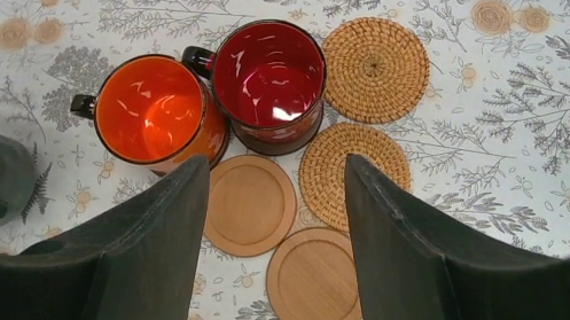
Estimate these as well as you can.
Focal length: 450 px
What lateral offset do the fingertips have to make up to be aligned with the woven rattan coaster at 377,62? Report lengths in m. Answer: Probably 0.094 meters to the right.
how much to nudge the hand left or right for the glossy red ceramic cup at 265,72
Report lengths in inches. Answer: Probably 0.5 inches to the left.
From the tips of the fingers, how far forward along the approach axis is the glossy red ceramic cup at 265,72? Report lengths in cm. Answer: The glossy red ceramic cup at 265,72: 21.3 centimeters.
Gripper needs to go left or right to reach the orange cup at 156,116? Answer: Hmm, left.
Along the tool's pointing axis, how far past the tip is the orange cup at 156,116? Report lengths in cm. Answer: 18.2 centimeters from the fingertips.
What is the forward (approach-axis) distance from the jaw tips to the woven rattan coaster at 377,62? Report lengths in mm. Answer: About 230 millimeters.
